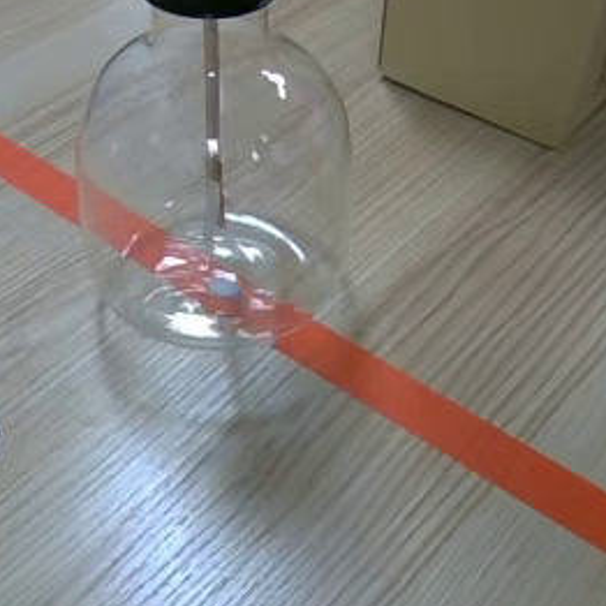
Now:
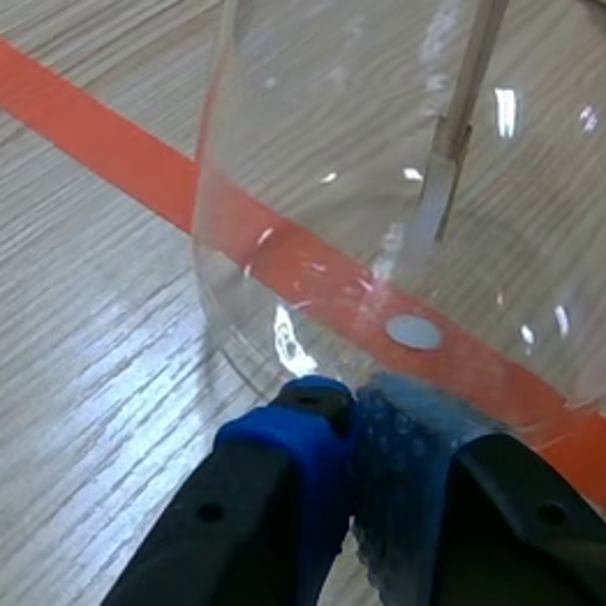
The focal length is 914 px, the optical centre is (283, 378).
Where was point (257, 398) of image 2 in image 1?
[126, 323]
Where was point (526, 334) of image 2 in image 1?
[291, 285]
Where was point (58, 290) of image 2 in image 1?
[18, 270]
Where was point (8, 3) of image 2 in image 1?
[0, 108]
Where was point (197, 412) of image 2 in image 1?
[91, 331]
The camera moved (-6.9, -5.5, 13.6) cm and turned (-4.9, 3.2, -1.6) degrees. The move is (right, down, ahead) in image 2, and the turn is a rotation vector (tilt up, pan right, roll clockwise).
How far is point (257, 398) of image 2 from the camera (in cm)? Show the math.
In image 1: (126, 323)
Lens distortion: small
Without the rotation = (126, 323) rotated by (4.9, -3.2, 1.6) degrees = (74, 238)
Disparity in x = 74 - 257 = -183 px
Pixels from centre = 74 - 283 = -209 px
Depth = (focal length * move right - pixels from centre * move ahead) / disparity = (914 * (-6.9) - (-209) * 13.6) / (-183) = (-6306.6 - (-2842.4)) / (-183) = -3464.2 / (-183) = 18.9 cm
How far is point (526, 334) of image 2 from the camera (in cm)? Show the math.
In image 1: (291, 285)
Lens distortion: small
Without the rotation = (291, 285) rotated by (4.9, -3.2, 1.6) degrees = (243, 205)
Disparity in x = 243 - 526 = -283 px
Pixels from centre = 243 - 283 = -40 px
Depth = (focal length * move right - pixels from centre * move ahead) / disparity = (914 * (-6.9) - (-40) * 13.6) / (-283) = (-6306.6 - (-544)) / (-283) = -5762.6 / (-283) = 20.4 cm
